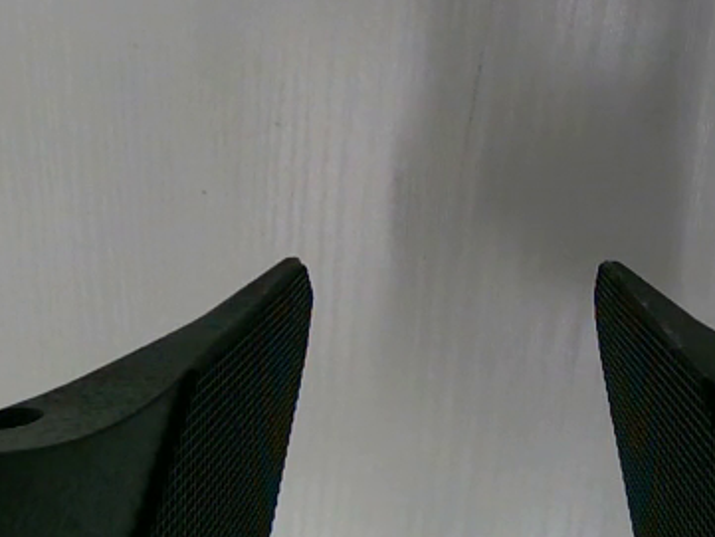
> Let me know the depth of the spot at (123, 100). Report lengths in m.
0.213 metres
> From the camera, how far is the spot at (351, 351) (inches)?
8.3 inches
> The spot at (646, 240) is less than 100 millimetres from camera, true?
no
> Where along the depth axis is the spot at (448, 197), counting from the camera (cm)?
18.5 centimetres
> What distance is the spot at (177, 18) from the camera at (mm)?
199 millimetres
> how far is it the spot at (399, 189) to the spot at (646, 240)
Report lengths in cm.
6.0 centimetres
